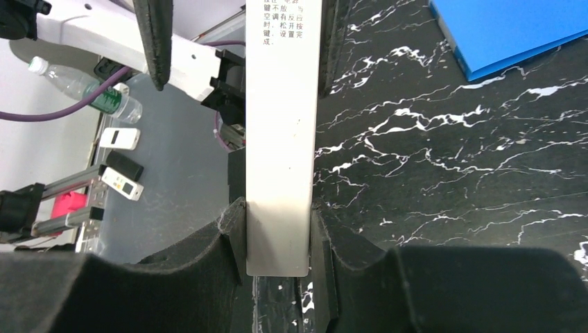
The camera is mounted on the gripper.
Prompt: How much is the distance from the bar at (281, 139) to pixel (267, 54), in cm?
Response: 3.3 cm

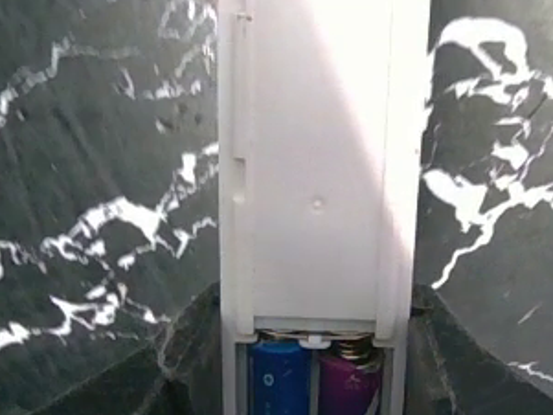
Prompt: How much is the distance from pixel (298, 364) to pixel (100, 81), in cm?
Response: 10.4 cm

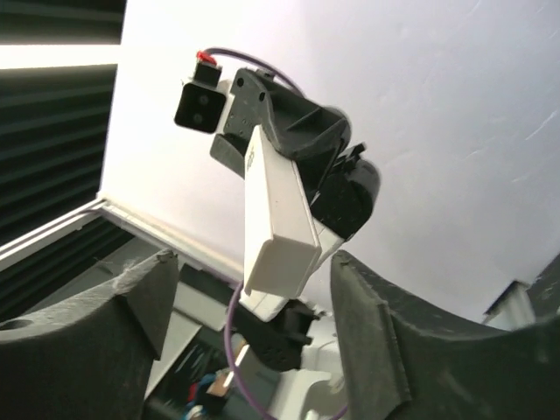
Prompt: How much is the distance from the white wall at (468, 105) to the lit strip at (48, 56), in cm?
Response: 274.9 cm

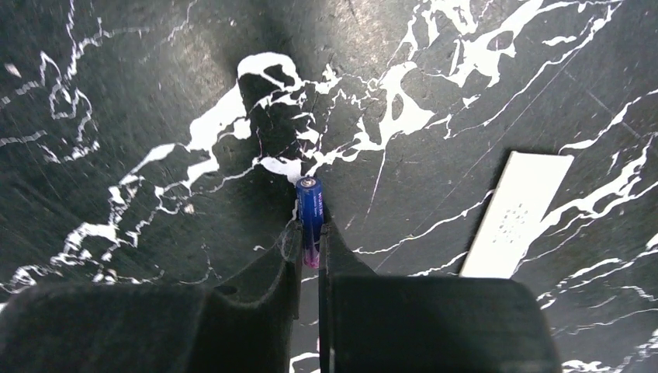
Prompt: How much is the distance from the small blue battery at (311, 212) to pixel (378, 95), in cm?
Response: 5.3 cm

